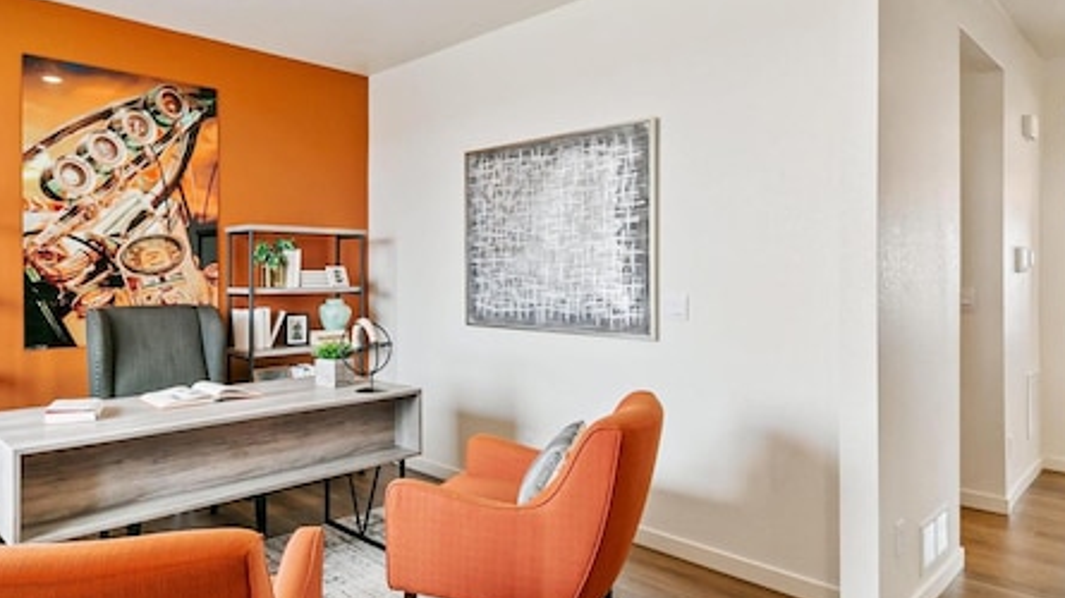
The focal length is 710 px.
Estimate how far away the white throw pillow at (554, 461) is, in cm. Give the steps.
Edge pixels: (572, 421), (522, 504)
Physical size ≈ 31.1 cm
Size in the image = √((572 − 522)² + (504 − 421)²) = 97 px
Depth = focal length × physical size ÷ size in the image = 710 × 31.1 ÷ 97 = 227.6 cm
